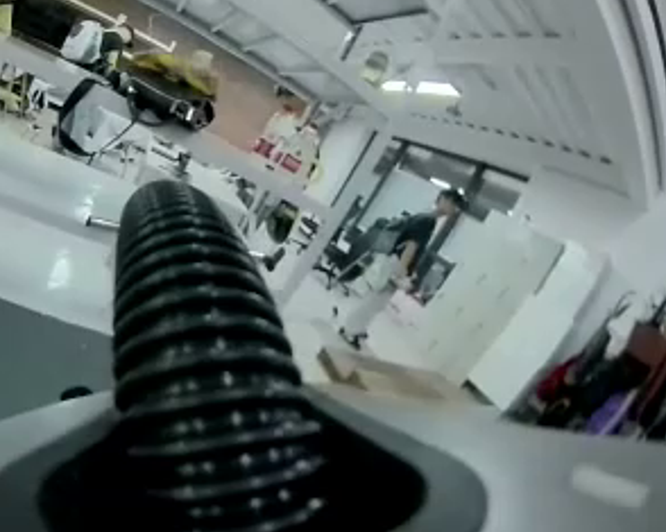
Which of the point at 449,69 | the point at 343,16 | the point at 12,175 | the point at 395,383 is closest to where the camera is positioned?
the point at 12,175

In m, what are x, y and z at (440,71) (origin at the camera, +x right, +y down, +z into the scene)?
(1.317, -2.114, 3.601)

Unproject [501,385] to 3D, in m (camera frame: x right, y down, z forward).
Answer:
(1.618, 1.128, 3.265)

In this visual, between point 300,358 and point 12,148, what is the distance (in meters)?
2.100

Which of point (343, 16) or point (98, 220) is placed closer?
point (98, 220)

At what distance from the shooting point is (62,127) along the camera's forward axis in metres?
0.614

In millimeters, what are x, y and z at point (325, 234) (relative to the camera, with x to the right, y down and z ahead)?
(-26, -114, 1263)

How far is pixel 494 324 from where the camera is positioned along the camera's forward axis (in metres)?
3.563

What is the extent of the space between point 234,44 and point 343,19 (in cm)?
57.4

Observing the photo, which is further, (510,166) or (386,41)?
(510,166)

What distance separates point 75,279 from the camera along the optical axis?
4.029 ft

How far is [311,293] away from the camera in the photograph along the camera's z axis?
12.750 ft

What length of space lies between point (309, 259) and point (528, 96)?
10.826ft

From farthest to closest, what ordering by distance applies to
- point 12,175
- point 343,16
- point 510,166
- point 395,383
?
point 510,166, point 395,383, point 343,16, point 12,175

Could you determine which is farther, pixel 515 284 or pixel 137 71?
pixel 515 284

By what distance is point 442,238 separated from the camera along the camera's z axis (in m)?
5.092

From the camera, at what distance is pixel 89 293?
4.019ft

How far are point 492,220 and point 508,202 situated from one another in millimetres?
846

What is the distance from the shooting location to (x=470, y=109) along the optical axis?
14.239 ft

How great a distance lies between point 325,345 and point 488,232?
2439 millimetres

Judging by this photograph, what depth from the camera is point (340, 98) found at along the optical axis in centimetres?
134.0

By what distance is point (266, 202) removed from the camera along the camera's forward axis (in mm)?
1699

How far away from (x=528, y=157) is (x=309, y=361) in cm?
376.5
